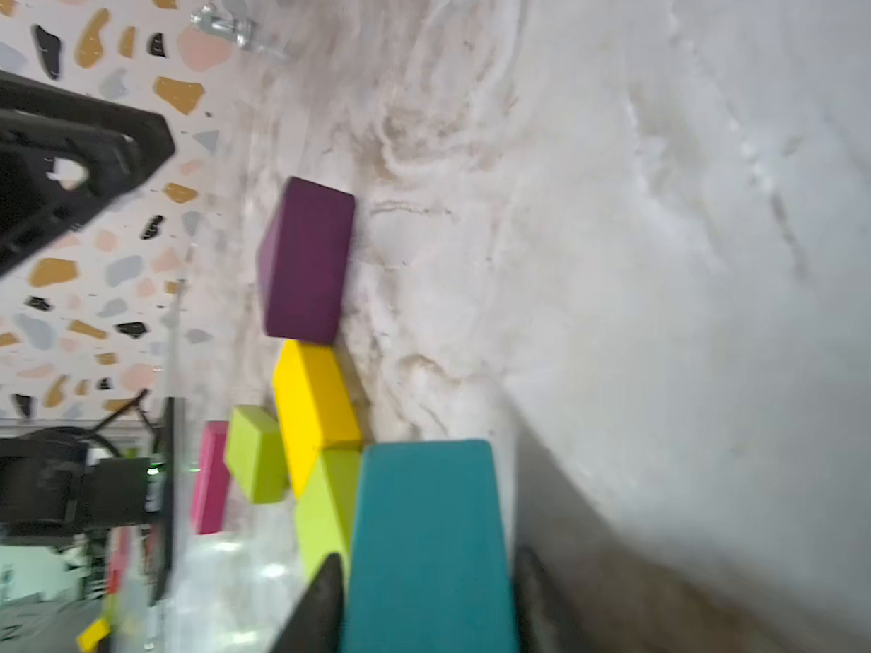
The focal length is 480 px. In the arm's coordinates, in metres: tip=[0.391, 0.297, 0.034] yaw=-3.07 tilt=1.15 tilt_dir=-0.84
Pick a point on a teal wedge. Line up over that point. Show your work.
Teal wedge: pixel (428, 494)
Where the gripper would land: (433, 577)
Error right in the image ≈ 0.005 m
Error up in the image ≈ 0.015 m
Image right, in the arm's axes = (cos(yaw), sin(yaw)) = (cos(-3.07), sin(-3.07)) = (-0.997, -0.072)
Image up, in the arm's axes = (-sin(yaw), cos(yaw)) = (0.072, -0.997)
Move = error right × image right + error up × image up = 0.005 × (-0.997, -0.072) + 0.015 × (0.072, -0.997) = (-0.004, -0.015) m
Target = tip + move = (0.391, 0.297) + (-0.004, -0.015) = (0.387, 0.282) m
Length of the move = √((-0.004)² + (-0.015)²) = 0.016 m
Lined up already (within 0.02 m)? 0.016 < 0.02, so yes
